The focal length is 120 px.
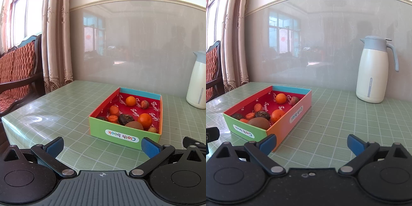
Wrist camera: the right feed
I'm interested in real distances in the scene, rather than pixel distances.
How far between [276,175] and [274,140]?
72mm

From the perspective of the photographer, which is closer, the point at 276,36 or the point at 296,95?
the point at 296,95

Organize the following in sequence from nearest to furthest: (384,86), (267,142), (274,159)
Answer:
(267,142), (274,159), (384,86)

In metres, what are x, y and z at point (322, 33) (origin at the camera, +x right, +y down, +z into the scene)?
(0.062, -0.347, 0.514)

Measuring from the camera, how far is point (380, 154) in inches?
2.91

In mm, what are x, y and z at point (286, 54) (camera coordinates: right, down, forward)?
(-127, -275, 630)

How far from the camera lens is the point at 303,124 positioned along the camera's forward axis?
1.038 feet

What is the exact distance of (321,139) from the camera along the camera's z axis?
0.857 ft

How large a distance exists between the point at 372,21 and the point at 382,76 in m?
0.280

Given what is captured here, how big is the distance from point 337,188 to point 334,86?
0.579 meters

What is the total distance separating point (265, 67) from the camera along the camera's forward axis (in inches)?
28.15

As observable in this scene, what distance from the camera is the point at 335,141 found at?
0.830ft

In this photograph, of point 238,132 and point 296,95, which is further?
point 296,95

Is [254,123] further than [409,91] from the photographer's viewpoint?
No

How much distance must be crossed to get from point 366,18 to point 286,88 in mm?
491

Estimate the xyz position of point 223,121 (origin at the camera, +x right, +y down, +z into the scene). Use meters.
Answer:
(-0.285, 0.057, 0.315)

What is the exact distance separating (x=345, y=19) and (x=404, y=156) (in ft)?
1.935

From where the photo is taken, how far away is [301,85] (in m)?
0.614

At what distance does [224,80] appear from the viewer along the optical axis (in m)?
0.688

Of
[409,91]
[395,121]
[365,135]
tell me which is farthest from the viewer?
[409,91]

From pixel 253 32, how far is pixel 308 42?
0.433m

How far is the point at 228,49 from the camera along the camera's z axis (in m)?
0.610

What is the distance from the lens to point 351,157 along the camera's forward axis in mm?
206
